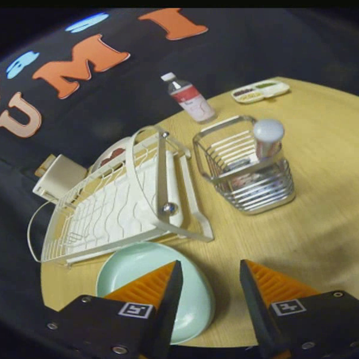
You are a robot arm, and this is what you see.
What depth would a depth sensor at the camera report for the surface at (312,267)? approximately 14.6 cm
What distance separates the small white tray at (260,91) from the light wooden desk at (352,172)? approximately 34.8 cm
Can you tell how far the small white tray at (260,91) is from the camera? approximately 41.8 cm
From the viewpoint of this shot, is the light wooden desk at (352,172) under 40 cm away? Answer yes or no. yes
The surface at (56,236) or the surface at (228,334), farther from camera? the surface at (56,236)
So how far away from us is the surface at (241,232) in this picture? approximately 22.5 cm
